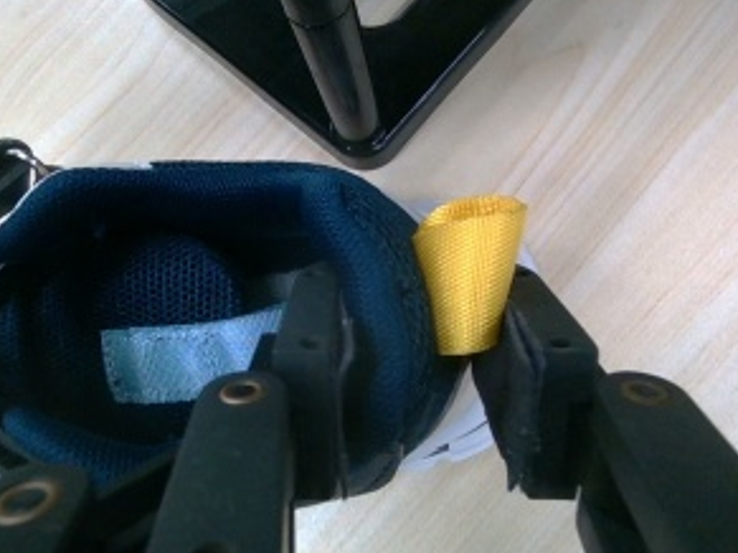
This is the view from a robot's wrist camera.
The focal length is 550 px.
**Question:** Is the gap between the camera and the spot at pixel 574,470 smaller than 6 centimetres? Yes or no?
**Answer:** no

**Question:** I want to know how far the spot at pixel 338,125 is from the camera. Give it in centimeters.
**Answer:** Close to 17.1 centimetres.

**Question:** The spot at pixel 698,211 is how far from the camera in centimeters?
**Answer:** About 17.7 centimetres from the camera.

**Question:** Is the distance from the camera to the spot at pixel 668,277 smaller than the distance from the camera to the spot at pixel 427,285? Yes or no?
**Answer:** no

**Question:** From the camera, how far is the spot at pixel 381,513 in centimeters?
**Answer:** Around 17.4 centimetres.

